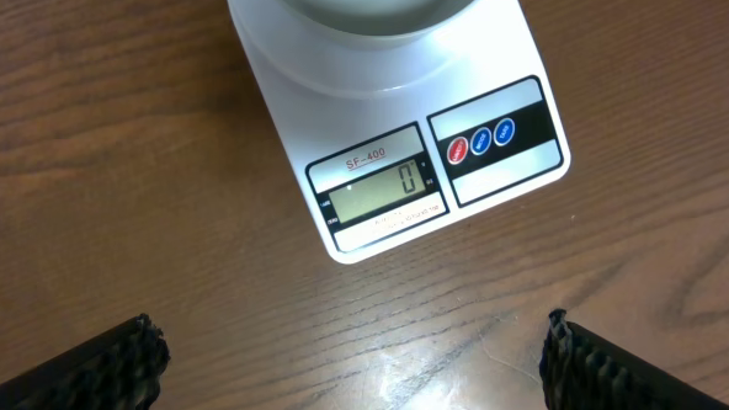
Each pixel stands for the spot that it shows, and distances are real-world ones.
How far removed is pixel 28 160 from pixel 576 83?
334 millimetres

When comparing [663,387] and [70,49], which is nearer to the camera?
[663,387]

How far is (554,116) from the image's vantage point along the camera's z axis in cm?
22.9

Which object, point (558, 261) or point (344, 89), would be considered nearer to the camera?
point (344, 89)

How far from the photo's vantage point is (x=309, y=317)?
240 millimetres

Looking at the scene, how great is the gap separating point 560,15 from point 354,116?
0.147 meters

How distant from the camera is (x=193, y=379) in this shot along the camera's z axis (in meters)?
0.236

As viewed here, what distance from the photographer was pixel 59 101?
231 millimetres

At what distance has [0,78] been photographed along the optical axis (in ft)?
0.751

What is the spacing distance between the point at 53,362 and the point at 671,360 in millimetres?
315

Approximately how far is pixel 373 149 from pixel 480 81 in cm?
7.1

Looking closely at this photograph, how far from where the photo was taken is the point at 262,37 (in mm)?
203

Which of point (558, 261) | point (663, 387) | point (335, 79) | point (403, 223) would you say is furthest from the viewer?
point (558, 261)

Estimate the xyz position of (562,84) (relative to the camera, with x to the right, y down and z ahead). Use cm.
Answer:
(12.2, -7.4, 24.8)

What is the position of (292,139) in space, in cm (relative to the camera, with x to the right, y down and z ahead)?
(-3.9, -3.6, 21.8)

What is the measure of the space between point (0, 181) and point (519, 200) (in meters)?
0.311

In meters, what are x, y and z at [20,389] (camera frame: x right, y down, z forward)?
(-0.053, 0.029, 0.060)

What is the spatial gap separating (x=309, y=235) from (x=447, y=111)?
10.7 cm

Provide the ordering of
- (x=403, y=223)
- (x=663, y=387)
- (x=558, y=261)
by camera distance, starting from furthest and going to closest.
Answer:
(x=558, y=261)
(x=403, y=223)
(x=663, y=387)

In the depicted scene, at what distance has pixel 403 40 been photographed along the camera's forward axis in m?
0.161

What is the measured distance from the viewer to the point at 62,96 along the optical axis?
231 mm

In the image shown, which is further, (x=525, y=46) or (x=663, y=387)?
(x=525, y=46)

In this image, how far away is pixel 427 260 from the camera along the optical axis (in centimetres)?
24.4
